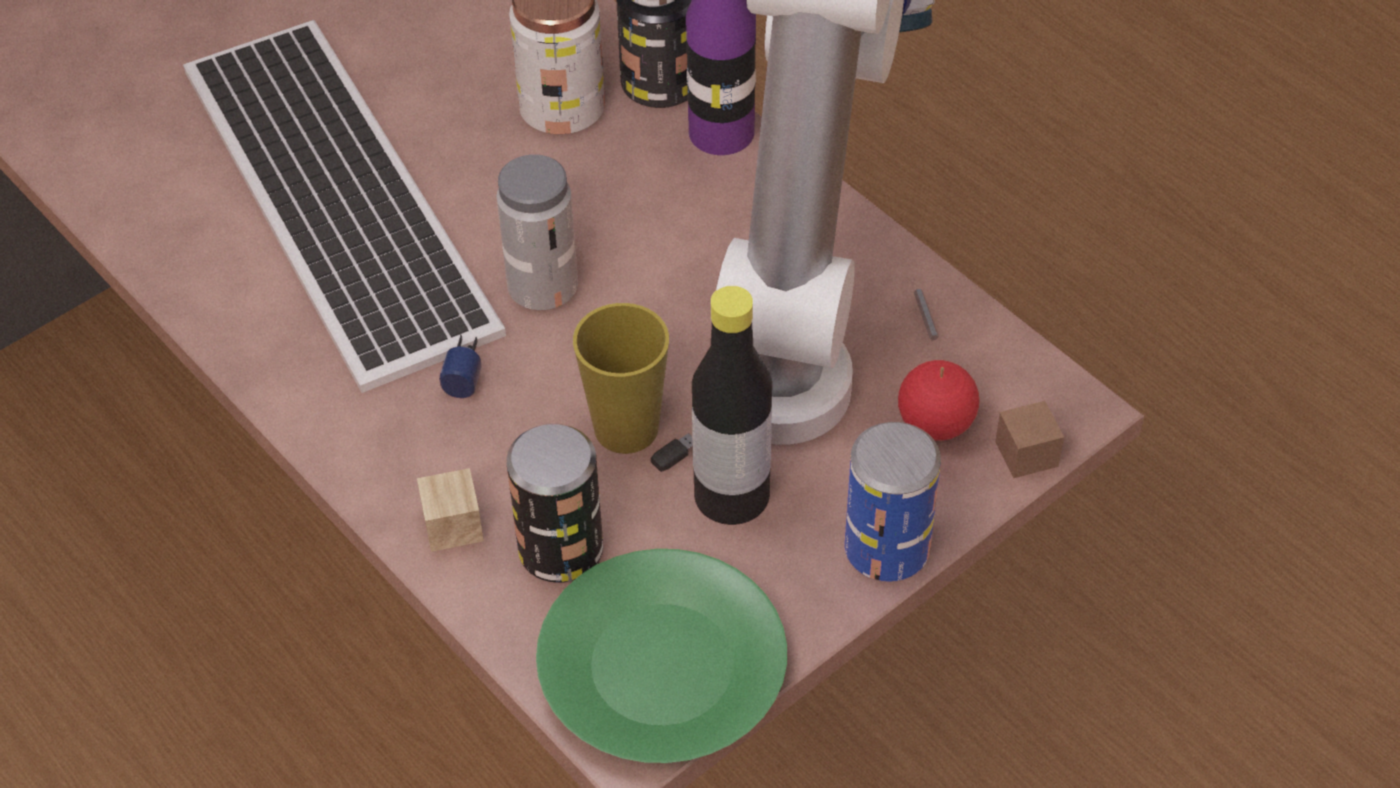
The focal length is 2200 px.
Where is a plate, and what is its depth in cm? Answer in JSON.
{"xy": [661, 655], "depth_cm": 163.9}
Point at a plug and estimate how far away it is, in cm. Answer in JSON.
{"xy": [460, 370], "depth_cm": 177.4}
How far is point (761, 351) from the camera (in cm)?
170.3
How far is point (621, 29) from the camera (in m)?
1.959
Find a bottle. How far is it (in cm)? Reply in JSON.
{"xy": [731, 416], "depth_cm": 161.1}
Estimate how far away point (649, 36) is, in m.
1.940
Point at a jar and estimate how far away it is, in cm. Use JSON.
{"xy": [537, 232], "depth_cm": 177.7}
